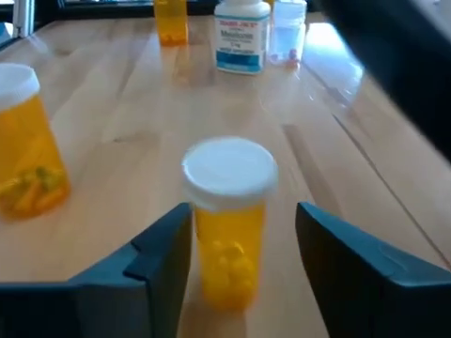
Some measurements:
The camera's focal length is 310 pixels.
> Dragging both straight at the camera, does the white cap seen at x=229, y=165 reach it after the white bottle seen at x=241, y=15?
no
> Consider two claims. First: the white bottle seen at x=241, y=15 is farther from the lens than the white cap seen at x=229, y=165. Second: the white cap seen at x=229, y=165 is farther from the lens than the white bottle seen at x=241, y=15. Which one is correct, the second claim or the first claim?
the first claim
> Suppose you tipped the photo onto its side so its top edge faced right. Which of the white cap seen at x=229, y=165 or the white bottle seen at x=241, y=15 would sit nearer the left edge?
the white cap
